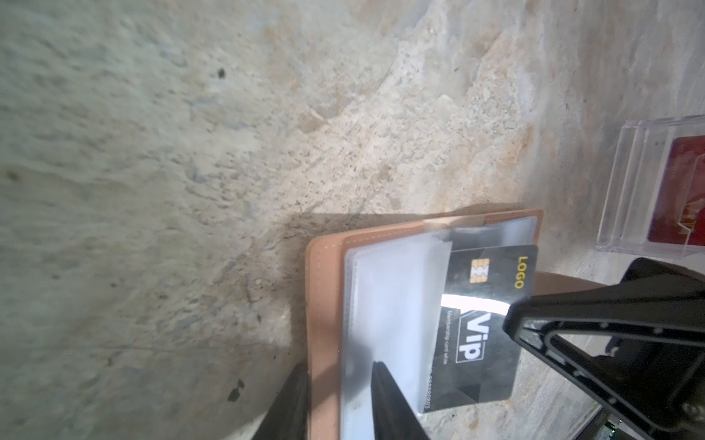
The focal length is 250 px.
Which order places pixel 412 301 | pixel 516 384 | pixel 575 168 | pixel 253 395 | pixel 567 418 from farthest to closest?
1. pixel 567 418
2. pixel 516 384
3. pixel 575 168
4. pixel 412 301
5. pixel 253 395

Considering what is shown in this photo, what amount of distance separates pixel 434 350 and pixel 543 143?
0.434ft

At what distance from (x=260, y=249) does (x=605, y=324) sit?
0.509 ft

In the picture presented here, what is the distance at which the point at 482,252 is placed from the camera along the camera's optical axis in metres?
0.116

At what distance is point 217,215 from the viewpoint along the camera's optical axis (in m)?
0.068

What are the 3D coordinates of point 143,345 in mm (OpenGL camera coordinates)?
(-52, -28, -65)

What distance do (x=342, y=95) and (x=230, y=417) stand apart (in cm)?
10.5

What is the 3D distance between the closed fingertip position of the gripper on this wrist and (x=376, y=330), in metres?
0.021

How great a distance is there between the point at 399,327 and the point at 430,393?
4.8cm

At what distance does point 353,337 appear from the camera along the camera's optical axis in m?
0.094

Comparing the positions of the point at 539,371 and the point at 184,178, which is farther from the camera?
the point at 539,371

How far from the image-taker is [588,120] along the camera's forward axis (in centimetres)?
17.3

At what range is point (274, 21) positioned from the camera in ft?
0.217

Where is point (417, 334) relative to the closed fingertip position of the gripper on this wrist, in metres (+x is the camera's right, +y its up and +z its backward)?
(0.035, 0.006, -0.019)

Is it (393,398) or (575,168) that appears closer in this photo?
(393,398)

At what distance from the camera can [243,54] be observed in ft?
0.209

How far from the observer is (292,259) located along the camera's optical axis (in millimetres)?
81

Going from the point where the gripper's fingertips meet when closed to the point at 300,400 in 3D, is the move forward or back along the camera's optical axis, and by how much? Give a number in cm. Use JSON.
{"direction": "back", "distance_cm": 2.1}

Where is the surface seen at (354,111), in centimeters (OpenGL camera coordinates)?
(0.4, 3.7, -8.3)

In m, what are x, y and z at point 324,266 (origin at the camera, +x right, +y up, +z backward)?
(-0.006, -0.011, -0.083)

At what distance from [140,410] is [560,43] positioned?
239 millimetres

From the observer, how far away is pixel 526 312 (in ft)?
0.403

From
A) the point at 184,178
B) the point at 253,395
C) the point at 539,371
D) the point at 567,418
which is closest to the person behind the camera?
the point at 184,178

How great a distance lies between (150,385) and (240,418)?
31 millimetres

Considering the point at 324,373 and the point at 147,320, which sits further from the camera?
the point at 324,373

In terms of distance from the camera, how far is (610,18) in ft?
0.525

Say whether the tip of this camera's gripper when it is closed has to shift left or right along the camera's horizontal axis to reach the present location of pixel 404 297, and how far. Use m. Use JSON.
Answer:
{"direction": "right", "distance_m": 0.027}
